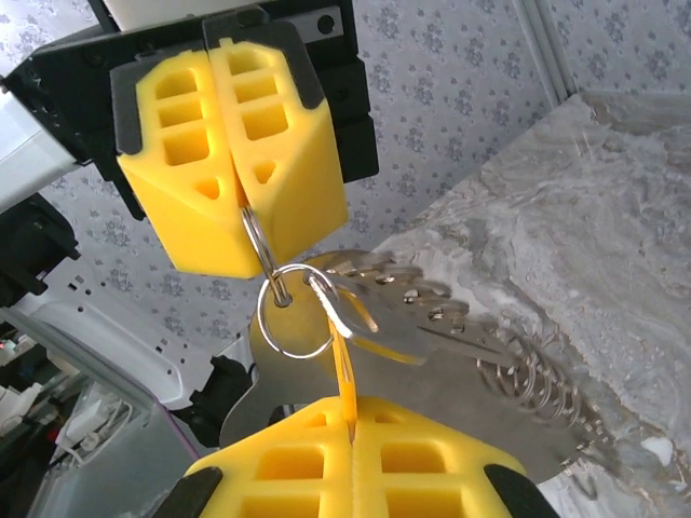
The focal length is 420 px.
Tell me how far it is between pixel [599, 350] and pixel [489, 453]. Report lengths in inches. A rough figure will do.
16 inches
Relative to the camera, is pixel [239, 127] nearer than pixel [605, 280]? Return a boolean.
true
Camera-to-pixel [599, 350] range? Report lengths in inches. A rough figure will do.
16 inches
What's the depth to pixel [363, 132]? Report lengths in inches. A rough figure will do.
6 inches
